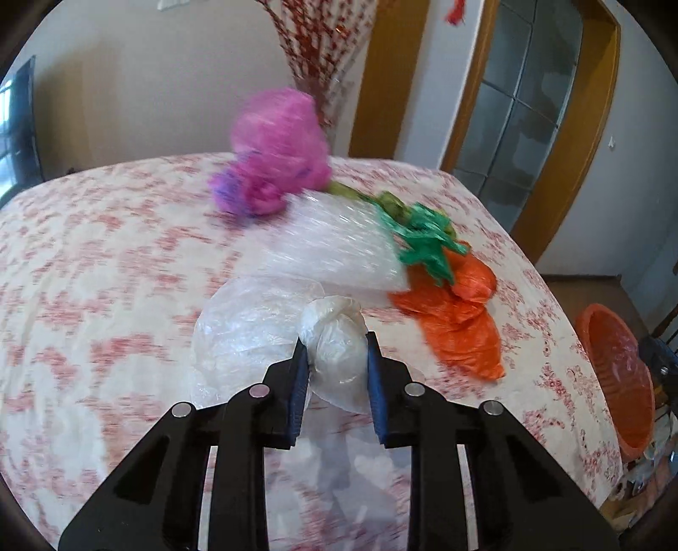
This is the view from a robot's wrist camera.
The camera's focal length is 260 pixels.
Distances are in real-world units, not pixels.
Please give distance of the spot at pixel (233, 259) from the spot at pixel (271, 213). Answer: 8.0 cm
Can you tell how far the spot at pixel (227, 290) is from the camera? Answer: 14.5 cm
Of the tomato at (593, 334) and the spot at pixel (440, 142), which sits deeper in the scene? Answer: not in view
